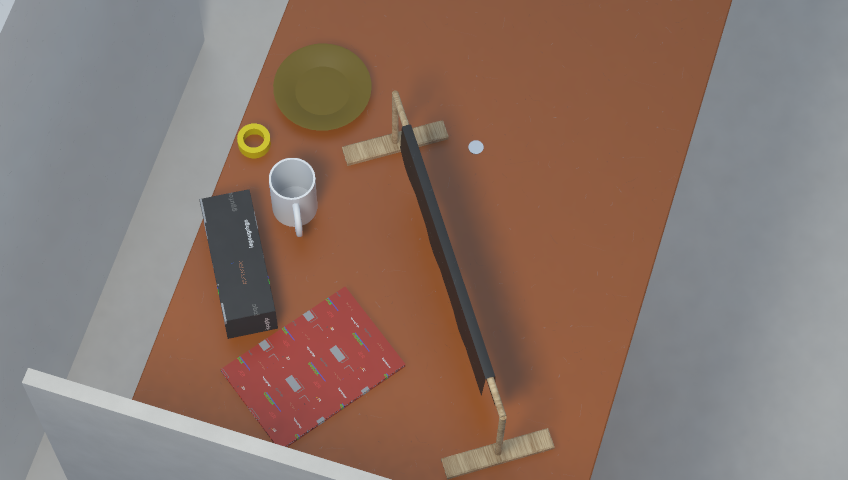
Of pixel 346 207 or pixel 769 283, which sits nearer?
pixel 346 207

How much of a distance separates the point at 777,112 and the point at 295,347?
4.592ft

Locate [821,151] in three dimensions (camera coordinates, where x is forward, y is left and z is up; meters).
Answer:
(4.087, -0.762, 0.170)

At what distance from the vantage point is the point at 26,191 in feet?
10.90

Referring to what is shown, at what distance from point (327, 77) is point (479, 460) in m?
0.66

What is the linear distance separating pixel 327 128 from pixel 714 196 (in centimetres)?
107.4

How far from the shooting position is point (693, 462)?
3834mm

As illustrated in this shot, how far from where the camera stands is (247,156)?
323.0 centimetres

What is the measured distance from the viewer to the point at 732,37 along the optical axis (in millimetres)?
4185

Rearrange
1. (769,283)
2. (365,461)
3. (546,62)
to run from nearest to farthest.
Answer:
(365,461) → (546,62) → (769,283)

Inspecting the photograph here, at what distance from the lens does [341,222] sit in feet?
10.47

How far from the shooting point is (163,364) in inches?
121.90

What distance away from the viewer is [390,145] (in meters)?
3.23

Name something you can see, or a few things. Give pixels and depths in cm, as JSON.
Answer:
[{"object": "book", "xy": [312, 368], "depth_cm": 308.7}, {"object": "mug", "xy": [293, 193], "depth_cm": 320.4}]

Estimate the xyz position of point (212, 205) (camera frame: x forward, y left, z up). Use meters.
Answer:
(3.121, 0.309, 0.050)

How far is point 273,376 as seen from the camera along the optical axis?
3081 millimetres

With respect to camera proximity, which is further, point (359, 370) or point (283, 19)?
point (283, 19)

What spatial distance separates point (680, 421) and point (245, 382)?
1.08 m
